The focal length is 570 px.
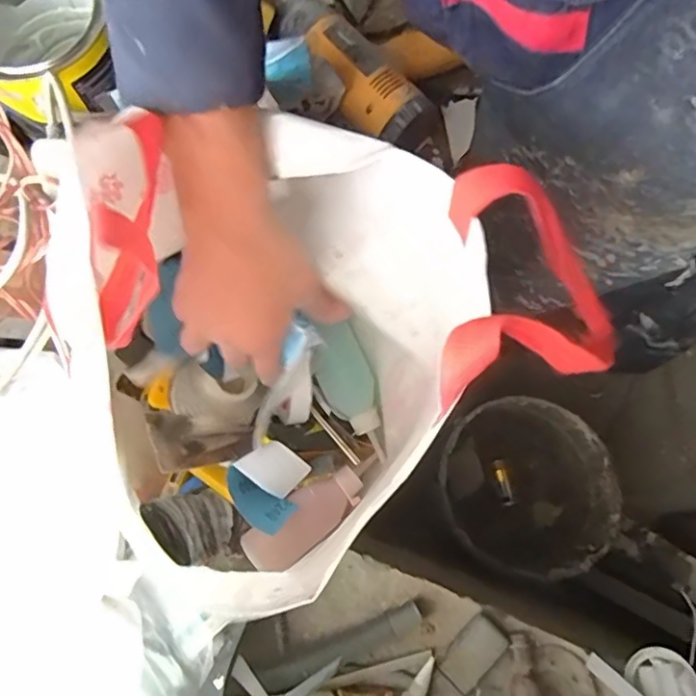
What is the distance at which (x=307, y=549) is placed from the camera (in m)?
0.477

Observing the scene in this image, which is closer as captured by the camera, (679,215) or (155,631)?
(679,215)

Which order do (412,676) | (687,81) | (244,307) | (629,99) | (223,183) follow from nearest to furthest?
(687,81), (629,99), (223,183), (244,307), (412,676)

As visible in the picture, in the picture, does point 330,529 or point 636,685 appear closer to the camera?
point 330,529

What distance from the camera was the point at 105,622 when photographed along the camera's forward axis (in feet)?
1.541

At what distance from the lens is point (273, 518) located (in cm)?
45.5

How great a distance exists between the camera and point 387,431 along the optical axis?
1.628 ft

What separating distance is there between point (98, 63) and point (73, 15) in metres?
0.153

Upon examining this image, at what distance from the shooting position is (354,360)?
497mm

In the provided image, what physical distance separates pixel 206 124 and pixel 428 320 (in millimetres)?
196

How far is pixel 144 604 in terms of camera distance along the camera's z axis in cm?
49.9

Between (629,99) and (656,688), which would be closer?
(629,99)

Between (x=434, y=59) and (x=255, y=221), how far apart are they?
343mm

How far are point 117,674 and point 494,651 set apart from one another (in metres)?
0.356

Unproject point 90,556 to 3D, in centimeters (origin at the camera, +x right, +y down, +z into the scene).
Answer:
(-21.2, 17.2, 47.1)

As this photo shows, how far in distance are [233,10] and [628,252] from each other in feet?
1.199

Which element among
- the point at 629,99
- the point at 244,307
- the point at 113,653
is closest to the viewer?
the point at 629,99

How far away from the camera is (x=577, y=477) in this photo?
47.02 inches

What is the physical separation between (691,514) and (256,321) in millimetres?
1184

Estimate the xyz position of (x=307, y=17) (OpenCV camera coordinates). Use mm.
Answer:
(-42, -343, 596)

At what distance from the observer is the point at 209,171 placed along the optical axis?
0.352 m

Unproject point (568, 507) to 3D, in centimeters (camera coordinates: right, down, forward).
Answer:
(44.3, 32.1, 115.6)

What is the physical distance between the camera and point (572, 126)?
1.171 feet
